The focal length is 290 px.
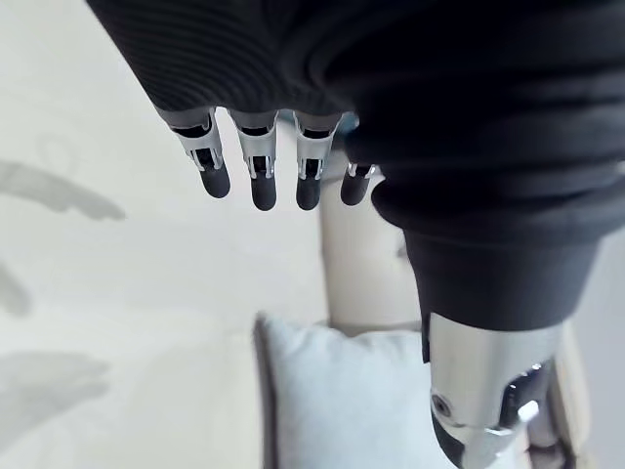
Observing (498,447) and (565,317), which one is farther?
(498,447)

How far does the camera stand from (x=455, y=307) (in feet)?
0.240

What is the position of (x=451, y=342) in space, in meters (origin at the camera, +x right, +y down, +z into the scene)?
(0.036, 0.027, 0.081)

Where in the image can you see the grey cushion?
(342, 402)

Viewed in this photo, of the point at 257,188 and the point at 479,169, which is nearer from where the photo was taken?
the point at 479,169

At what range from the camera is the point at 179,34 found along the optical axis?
0.061 meters

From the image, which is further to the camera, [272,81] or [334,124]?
[334,124]

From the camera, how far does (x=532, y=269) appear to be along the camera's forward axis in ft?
0.197

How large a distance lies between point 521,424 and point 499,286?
0.057 m

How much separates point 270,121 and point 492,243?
10.6 cm

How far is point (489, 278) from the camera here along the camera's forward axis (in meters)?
0.064

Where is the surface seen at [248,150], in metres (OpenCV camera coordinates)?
(-0.037, -0.048, 0.152)

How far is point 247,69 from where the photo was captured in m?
0.069

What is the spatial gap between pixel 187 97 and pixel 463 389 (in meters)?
0.116

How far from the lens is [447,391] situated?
92 millimetres

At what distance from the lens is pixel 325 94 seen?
0.068 meters

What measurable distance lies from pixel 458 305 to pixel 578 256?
2.6cm

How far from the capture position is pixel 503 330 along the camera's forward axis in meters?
0.071
